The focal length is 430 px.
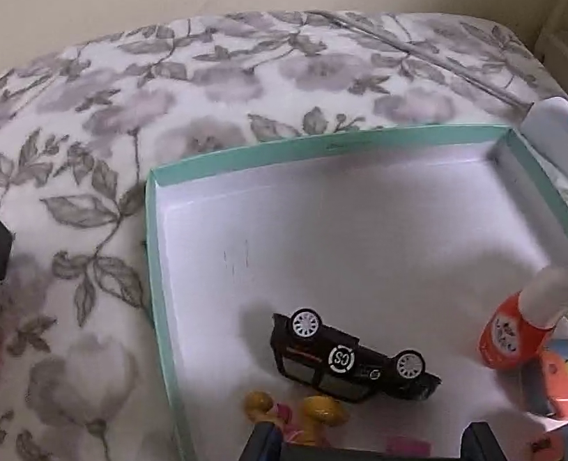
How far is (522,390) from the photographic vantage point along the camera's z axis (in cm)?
17.7

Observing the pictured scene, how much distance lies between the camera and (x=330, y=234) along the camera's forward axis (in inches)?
9.20

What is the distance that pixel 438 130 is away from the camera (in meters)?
0.26

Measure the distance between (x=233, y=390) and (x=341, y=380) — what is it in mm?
53

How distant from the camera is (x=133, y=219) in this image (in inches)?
9.61

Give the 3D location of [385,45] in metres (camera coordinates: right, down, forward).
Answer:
(0.086, -0.179, 0.373)

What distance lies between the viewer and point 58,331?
0.20 meters

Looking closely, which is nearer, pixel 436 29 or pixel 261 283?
pixel 261 283

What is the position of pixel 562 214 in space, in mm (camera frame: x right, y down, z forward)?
(166, -17, 222)

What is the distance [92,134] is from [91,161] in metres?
0.03

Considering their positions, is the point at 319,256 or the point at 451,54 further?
the point at 451,54

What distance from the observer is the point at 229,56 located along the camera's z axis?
0.35m

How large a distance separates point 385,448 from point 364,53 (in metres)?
0.32

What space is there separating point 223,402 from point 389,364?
7.6 centimetres

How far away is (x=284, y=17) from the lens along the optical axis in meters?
0.40

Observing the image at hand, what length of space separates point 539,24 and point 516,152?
1.204 feet

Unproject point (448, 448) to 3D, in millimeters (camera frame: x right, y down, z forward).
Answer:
(72, 96, 162)

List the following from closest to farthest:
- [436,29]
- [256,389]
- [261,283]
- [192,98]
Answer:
[256,389] → [261,283] → [192,98] → [436,29]

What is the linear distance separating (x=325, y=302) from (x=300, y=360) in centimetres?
5.0

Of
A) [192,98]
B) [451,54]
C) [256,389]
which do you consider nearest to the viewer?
[256,389]

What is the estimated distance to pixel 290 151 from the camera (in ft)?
0.80

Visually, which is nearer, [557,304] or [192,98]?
[557,304]

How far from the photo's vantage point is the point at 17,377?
0.613 ft
